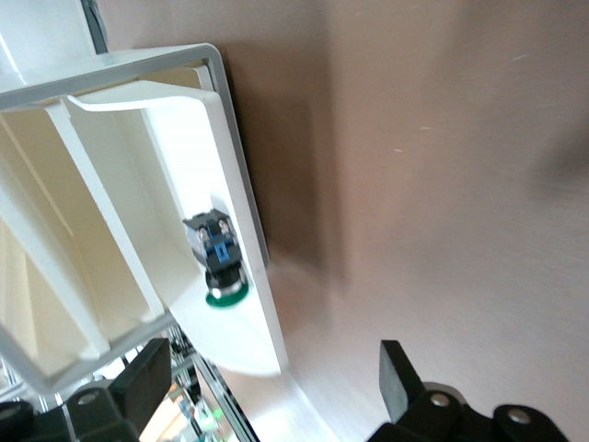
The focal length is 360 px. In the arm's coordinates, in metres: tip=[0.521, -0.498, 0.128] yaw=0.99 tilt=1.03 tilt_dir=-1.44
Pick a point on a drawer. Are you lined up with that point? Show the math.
Drawer: pixel (244, 222)
Where the gripper would land if lowered straight down: (444, 237)
Gap right in the image ≈ -0.104 m
Gap up in the image ≈ -0.006 m, ignoring height (the point only appears above the landing spot because of the viewpoint)
Image right, in the arm's axes = (cos(yaw), sin(yaw)) = (cos(0.99), sin(0.99)) = (0.549, 0.836)
Image up, in the arm's axes = (-sin(yaw), cos(yaw)) = (-0.836, 0.549)
Move = gap right × image right + gap up × image up = -0.104 × (0.549, 0.836) + (-0.006) × (-0.836, 0.549) = (-0.052, -0.090) m
Goal = tip + move = (0.521, -0.498) + (-0.052, -0.090) = (0.469, -0.588) m
Length of the move = √((-0.052)² + (-0.090)²) = 0.104 m
Lined up (within 0.02 m)? 0.104 ≥ 0.02, so no
